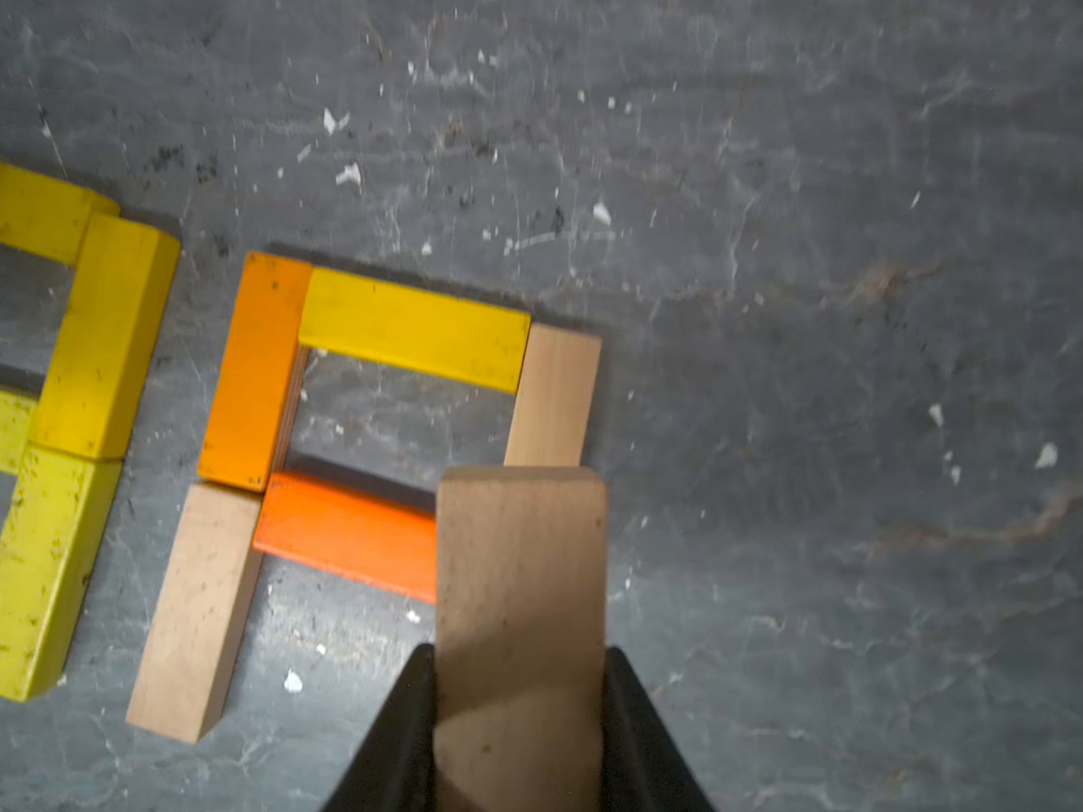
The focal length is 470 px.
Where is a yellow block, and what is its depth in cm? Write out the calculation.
Pixel: (366, 318)
Opposite edges: (305, 305), (523, 354)
Span in the image = sqrt((523 - 305)^2 + (354 - 305)^2) = 223 px
Physical span: about 8.9 cm
Depth = focal length * physical span / span in the image = 470 * 8.9 / 223 = 18.8 cm
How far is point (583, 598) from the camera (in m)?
0.078
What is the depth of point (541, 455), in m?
0.186
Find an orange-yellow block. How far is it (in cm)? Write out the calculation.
Pixel: (262, 359)
Opposite edges: (222, 363), (298, 381)
Span in the image = sqrt((298 - 222)^2 + (381 - 363)^2) = 78 px
Physical span: about 3.1 cm
Depth = focal length * physical span / span in the image = 470 * 3.1 / 78 = 18.7 cm
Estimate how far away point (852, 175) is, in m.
0.206
